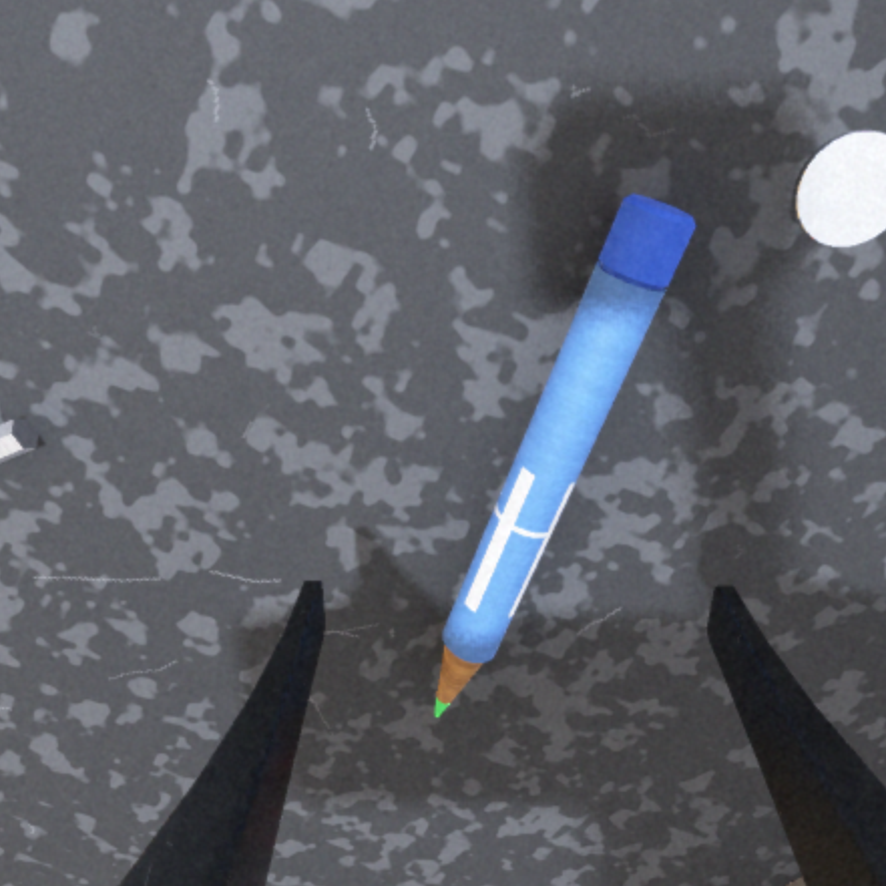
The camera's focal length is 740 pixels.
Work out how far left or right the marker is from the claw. 0.8 cm to the right
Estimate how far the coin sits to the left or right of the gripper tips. 5.5 cm to the right
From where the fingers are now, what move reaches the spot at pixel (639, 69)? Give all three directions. 1.8 cm to the right, 8.6 cm up, 2.6 cm forward
